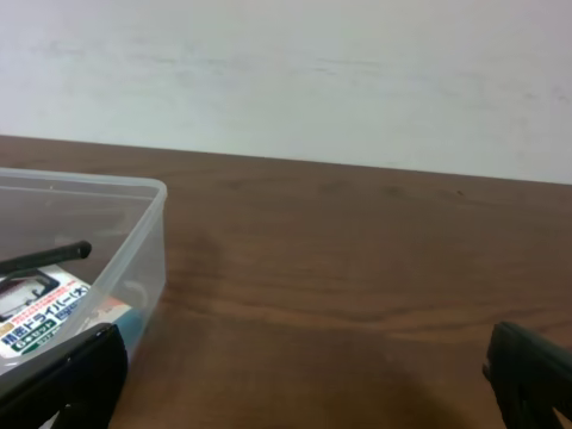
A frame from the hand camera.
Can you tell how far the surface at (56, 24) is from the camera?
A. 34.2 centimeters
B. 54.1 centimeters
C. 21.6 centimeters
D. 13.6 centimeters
B. 54.1 centimeters

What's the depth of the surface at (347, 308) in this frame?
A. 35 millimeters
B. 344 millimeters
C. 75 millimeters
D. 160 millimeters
B. 344 millimeters

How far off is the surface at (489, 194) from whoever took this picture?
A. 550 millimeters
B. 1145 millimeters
A. 550 millimeters

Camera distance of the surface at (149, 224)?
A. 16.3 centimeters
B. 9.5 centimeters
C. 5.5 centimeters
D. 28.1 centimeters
D. 28.1 centimeters

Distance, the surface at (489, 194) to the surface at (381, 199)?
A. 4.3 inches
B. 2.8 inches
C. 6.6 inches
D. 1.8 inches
C. 6.6 inches

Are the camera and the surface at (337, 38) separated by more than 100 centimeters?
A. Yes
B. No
B. No

